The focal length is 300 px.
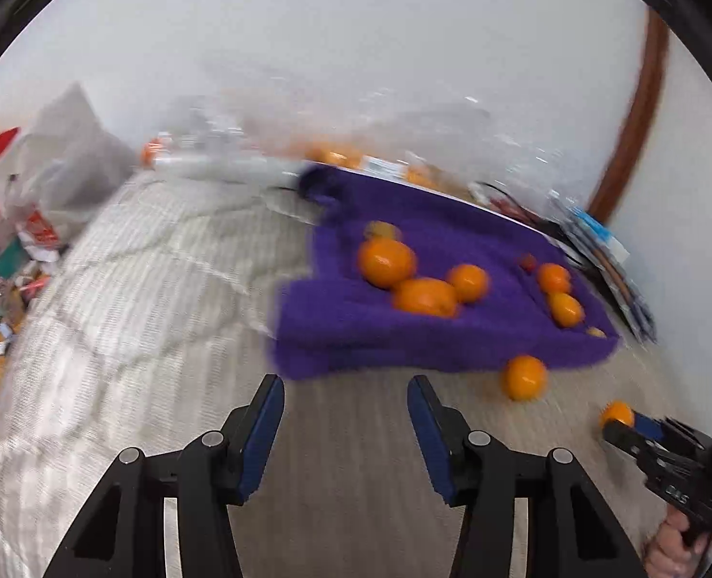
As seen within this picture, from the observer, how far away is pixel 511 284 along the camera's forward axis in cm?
29.4

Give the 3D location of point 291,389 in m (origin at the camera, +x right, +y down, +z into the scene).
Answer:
(-0.034, 0.053, 0.147)

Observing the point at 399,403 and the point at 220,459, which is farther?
the point at 399,403

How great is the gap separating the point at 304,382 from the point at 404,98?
17.46 inches

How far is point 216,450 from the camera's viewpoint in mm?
66

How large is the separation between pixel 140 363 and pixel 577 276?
1.507 feet

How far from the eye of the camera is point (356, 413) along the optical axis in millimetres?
147

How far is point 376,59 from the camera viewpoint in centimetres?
35.3

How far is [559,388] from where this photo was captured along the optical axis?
0.667 ft

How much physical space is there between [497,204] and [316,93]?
0.351 meters

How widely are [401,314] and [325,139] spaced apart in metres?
0.361

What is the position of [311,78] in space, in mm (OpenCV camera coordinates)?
(-63, -318, 358)

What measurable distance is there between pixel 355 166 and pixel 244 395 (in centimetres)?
32.9

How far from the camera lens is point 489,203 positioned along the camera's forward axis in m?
0.415

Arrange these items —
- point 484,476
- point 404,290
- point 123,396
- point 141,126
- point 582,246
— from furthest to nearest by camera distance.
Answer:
point 582,246
point 141,126
point 404,290
point 123,396
point 484,476

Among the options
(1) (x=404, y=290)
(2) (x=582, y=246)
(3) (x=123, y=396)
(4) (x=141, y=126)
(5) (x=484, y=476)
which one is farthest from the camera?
(2) (x=582, y=246)

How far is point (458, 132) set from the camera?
1.400 ft

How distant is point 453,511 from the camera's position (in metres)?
0.114

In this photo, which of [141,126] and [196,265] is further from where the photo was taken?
[141,126]

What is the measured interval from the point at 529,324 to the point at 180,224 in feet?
1.096

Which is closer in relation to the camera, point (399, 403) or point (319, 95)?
point (399, 403)

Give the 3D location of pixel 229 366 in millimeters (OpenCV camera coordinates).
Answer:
(-68, 41, 145)

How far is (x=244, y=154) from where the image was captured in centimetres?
27.3
